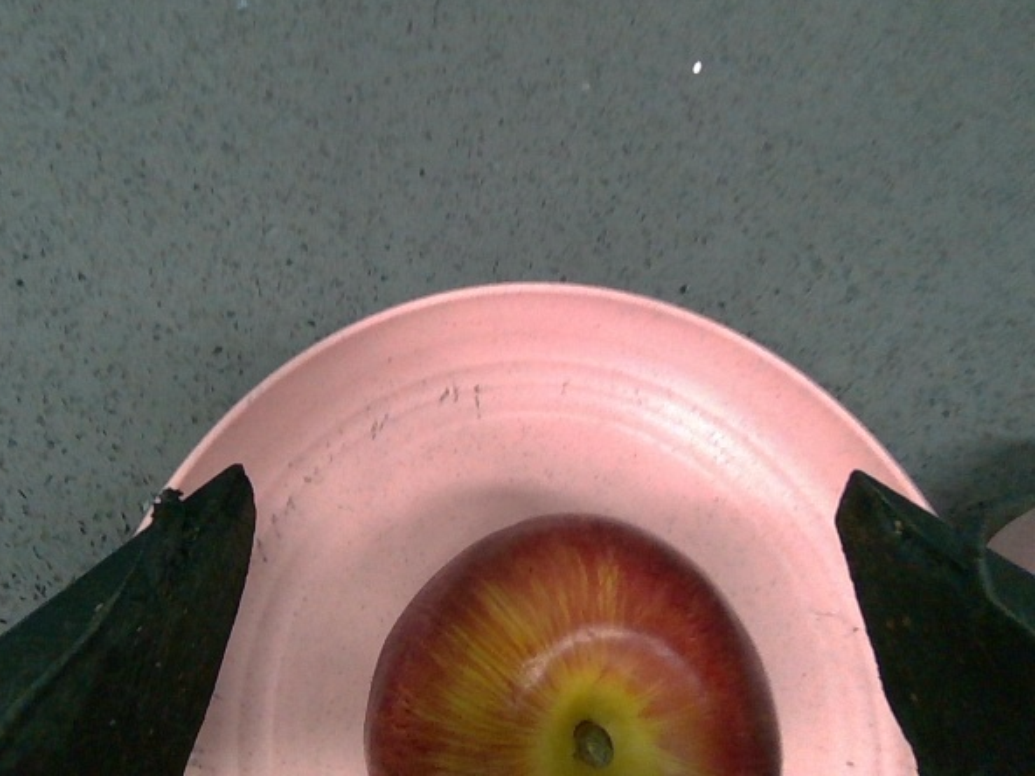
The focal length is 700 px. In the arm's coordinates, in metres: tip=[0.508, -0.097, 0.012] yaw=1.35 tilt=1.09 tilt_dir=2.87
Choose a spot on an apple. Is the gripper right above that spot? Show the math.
Apple: pixel (570, 665)
Spot straight below the gripper: (513, 556)
Offset right in the image ≈ 0.008 m
Offset up in the image ≈ -0.019 m
Image right, in the arm's axes = (cos(yaw), sin(yaw)) = (cos(1.35), sin(1.35)) = (0.219, 0.976)
Image up, in the arm's axes = (-sin(yaw), cos(yaw)) = (-0.976, 0.219)
Move = offset right · image right + offset up · image up = 0.008 · (0.219, 0.976) + (-0.019) · (-0.976, 0.219) = (0.020, 0.004) m
Target = tip + move = (0.508, -0.097) + (0.020, 0.004) = (0.528, -0.093) m
Distance to move = √(0.020² + 0.004²) = 0.02040 m
Lined up (within 0.02 m)? 0.02040 ≥ 0.02, so no
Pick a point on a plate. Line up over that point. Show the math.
Plate: pixel (511, 383)
Spot straight below the gripper: (513, 556)
Offset right in the image ≈ 0.008 m
Offset up in the image ≈ 0.067 m
Image right, in the arm's axes = (cos(yaw), sin(yaw)) = (cos(1.35), sin(1.35)) = (0.219, 0.976)
Image up, in the arm's axes = (-sin(yaw), cos(yaw)) = (-0.976, 0.219)
Move = offset right · image right + offset up · image up = 0.008 · (0.219, 0.976) + 0.067 · (-0.976, 0.219) = (-0.064, 0.022) m
Target = tip + move = (0.508, -0.097) + (-0.064, 0.022) = (0.444, -0.075) m
Distance to move = √((-0.064)² + 0.022²) = 0.068 m
Already lined up (within 0.02 m)? 0.068 ≥ 0.02, so no
